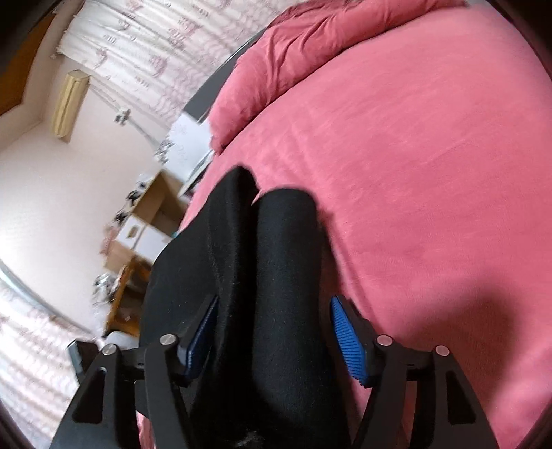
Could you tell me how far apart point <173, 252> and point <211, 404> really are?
Looks like 0.157 m.
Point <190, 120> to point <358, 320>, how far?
Estimated: 1.842 m.
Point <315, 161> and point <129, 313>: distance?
Straight line: 1.474 m.
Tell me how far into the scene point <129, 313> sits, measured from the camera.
Point <129, 313> sits about 1.127 m away.
